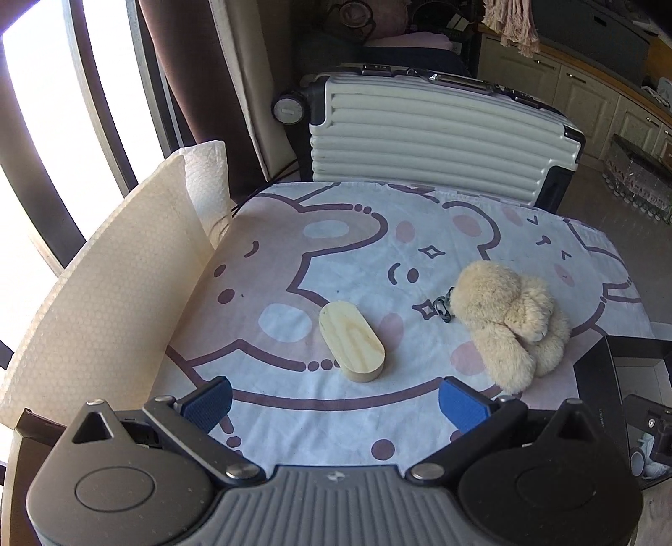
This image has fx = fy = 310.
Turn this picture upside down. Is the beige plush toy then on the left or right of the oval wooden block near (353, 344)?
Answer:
left
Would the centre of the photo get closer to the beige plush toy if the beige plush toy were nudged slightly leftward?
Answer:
yes
